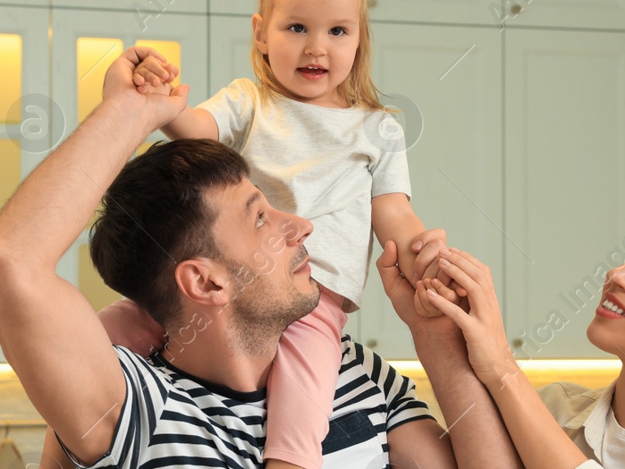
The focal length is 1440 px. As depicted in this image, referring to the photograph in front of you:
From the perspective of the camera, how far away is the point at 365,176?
6.80ft

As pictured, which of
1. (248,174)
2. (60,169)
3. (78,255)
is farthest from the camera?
(78,255)

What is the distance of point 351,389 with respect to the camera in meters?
1.87

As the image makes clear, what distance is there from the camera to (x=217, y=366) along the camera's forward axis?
5.81 feet

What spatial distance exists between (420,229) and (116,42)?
193 centimetres

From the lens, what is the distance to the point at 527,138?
4206 mm

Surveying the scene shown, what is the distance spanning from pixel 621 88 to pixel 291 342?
273 centimetres

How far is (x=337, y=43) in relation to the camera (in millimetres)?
2069

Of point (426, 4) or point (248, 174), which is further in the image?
point (426, 4)

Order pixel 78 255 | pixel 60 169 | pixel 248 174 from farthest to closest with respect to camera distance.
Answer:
pixel 78 255
pixel 248 174
pixel 60 169

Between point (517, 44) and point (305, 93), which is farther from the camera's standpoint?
point (517, 44)

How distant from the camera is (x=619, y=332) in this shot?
7.09 ft

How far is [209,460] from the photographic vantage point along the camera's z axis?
1.66m

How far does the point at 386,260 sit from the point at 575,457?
38 centimetres

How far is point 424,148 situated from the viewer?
13.4ft

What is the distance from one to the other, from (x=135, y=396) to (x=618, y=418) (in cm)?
91

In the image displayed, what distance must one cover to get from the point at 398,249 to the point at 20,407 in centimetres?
221

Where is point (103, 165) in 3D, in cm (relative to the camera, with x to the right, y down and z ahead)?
(-23, -8, 161)

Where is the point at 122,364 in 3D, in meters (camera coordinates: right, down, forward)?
(-0.21, 0.15, 1.62)

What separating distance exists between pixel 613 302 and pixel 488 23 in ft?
6.85

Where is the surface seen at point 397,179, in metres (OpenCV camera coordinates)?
(0.12, -0.08, 2.11)

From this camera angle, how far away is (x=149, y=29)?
382 centimetres

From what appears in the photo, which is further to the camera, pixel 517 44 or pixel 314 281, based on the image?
pixel 517 44
